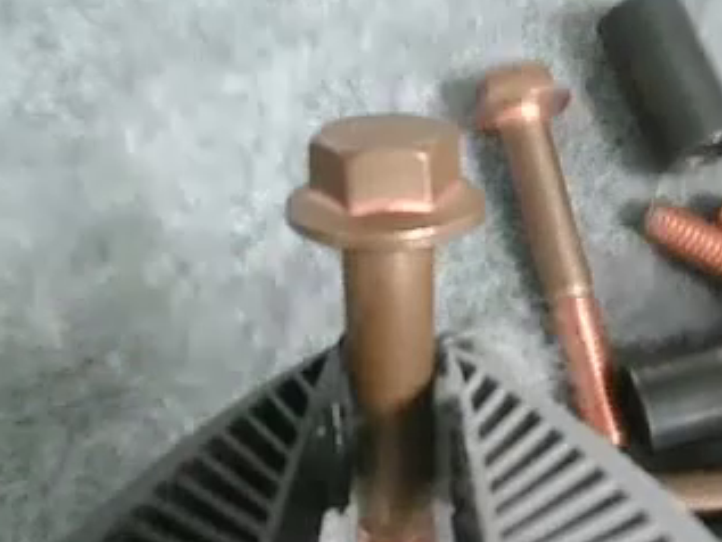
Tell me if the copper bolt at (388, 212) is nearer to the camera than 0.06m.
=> Nope
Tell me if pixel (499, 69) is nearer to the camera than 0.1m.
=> Nope
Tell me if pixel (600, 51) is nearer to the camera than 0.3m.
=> Yep
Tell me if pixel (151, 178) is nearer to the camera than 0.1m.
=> Nope
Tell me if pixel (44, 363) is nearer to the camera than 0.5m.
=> Yep
